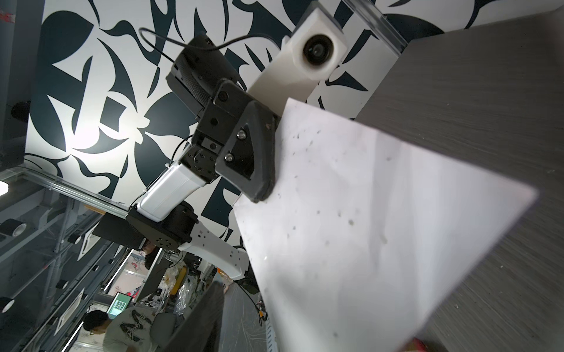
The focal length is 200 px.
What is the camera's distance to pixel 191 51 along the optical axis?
205mm

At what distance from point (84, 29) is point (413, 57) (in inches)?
37.49

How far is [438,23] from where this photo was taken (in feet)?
1.590

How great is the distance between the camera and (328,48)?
5.56 inches

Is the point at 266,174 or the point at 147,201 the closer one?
the point at 266,174

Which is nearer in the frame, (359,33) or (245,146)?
(245,146)

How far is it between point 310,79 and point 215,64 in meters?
0.118

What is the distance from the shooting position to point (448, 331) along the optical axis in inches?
10.01

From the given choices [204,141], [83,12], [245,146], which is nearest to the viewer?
[245,146]

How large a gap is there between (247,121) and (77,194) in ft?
3.085

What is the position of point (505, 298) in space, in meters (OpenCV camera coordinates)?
(0.270, 0.129, 0.227)

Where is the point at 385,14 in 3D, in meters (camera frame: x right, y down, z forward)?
(0.335, -0.447, 0.577)

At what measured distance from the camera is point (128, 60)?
2.022 feet

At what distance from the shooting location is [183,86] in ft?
0.756

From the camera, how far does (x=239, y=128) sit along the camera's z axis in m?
0.161

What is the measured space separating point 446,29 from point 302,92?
58.4 centimetres

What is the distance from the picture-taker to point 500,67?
0.341 meters

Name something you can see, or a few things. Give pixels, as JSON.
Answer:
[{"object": "sheet", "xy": [366, 228]}]
